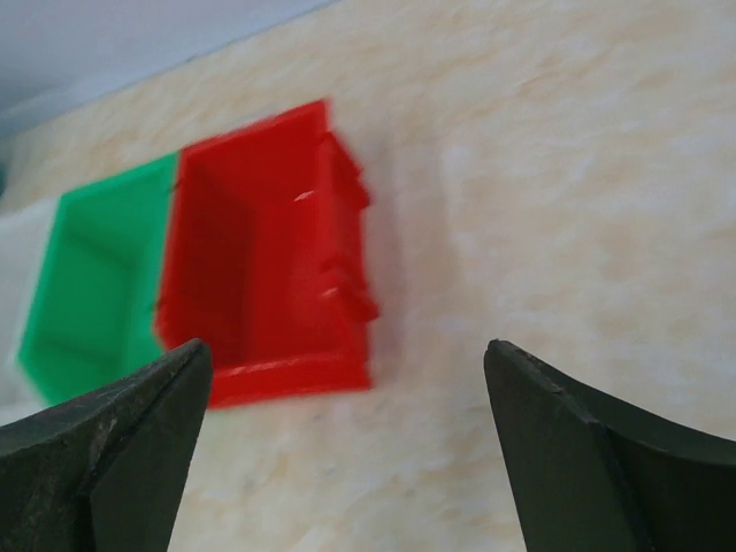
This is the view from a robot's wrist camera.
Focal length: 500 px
more distant: the surface at (338, 439) or the surface at (641, 415) ... The surface at (338, 439).
farther item, the surface at (472, 324) vs the surface at (365, 145) ... The surface at (365, 145).
the surface at (365, 145) distance from the surface at (20, 354) ... 29.1 cm.
farther from camera (the surface at (725, 219) vs the surface at (20, 354)) ... The surface at (20, 354).
